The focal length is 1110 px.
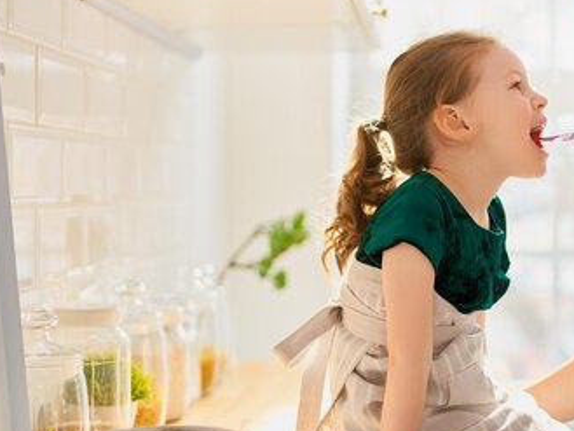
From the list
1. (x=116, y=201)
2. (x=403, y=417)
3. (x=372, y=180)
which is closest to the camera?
(x=403, y=417)

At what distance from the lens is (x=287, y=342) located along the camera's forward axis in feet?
4.65

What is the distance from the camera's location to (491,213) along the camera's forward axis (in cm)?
154

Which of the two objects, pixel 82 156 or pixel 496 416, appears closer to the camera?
pixel 496 416

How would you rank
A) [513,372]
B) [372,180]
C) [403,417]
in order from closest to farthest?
1. [403,417]
2. [372,180]
3. [513,372]

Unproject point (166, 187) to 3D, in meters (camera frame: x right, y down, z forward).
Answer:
(-0.24, -0.06, 2.24)

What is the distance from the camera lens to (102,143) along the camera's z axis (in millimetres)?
1784

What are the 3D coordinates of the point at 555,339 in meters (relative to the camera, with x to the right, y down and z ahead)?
(0.66, 0.30, 2.68)

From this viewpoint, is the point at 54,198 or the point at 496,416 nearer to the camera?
the point at 496,416

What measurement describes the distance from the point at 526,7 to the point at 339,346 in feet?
5.20

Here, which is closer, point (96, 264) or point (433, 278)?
point (433, 278)

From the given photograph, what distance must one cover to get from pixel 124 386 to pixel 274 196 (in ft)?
4.45

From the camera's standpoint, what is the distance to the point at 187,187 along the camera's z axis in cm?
241

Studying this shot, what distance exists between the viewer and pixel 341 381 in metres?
1.37

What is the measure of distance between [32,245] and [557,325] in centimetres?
159

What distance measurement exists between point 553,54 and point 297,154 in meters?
0.68

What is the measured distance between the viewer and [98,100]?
1.76 metres

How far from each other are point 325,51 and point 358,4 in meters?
0.69

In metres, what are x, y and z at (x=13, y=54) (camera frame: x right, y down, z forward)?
(-0.34, -0.20, 1.40)

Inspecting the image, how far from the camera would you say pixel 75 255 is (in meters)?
1.64

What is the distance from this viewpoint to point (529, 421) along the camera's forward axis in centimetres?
131

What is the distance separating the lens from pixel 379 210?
135 centimetres

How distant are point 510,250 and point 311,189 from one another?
0.52 metres
